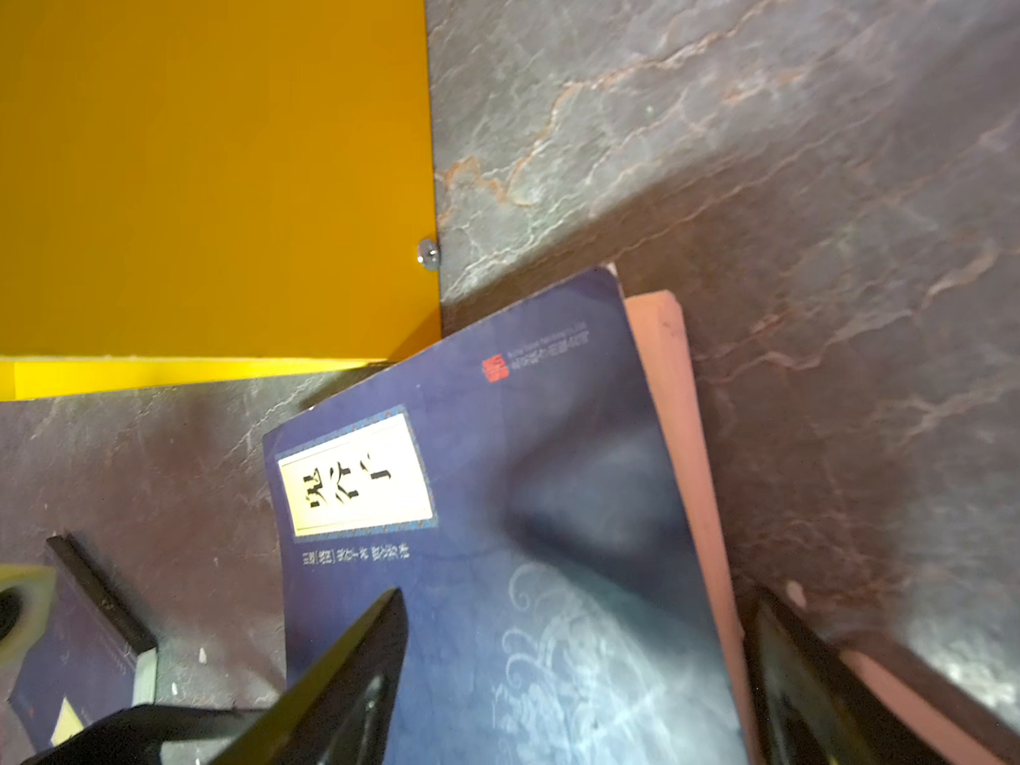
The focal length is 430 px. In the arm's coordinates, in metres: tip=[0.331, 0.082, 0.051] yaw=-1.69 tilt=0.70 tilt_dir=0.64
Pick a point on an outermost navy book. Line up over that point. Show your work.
Outermost navy book: at (475, 482)
Spot straight below the gripper: (576, 605)
Offset right in the image ≈ -0.031 m
Offset up in the image ≈ 0.023 m
Image right, in the arm's axes = (cos(yaw), sin(yaw)) = (cos(-1.69), sin(-1.69)) = (-0.119, -0.993)
Image up, in the arm's axes = (-sin(yaw), cos(yaw)) = (0.993, -0.119)
Move = offset right · image right + offset up · image up = -0.031 · (-0.119, -0.993) + 0.023 · (0.993, -0.119) = (0.027, 0.028) m
Target = tip + move = (0.331, 0.082) + (0.027, 0.028) = (0.358, 0.110) m
Length of the move = √(0.027² + 0.028²) = 0.039 m
Lined up before the move (within 0.02 m)? 0.039 ≥ 0.02, so no
